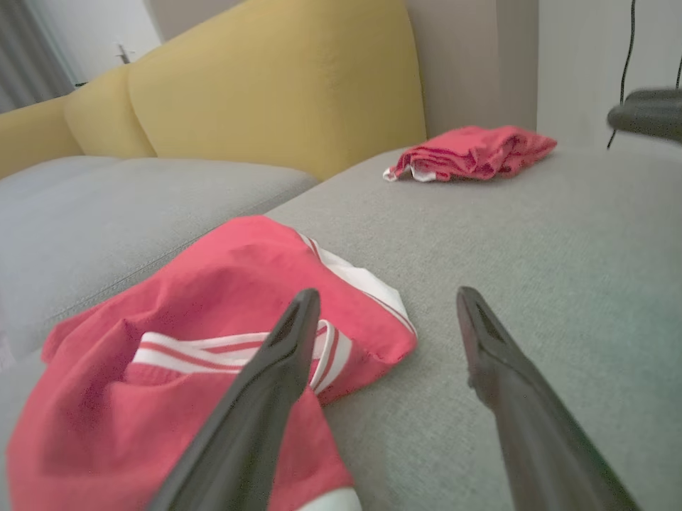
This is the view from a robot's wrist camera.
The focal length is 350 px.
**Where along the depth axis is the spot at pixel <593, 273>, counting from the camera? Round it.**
23 cm.

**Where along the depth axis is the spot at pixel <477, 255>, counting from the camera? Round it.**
27 cm.

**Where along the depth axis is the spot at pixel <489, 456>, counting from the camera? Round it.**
15 cm.

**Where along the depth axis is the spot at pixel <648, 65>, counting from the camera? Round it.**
70 cm.

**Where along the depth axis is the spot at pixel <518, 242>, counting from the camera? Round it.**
27 cm.

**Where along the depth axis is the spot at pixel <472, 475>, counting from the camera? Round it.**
14 cm.

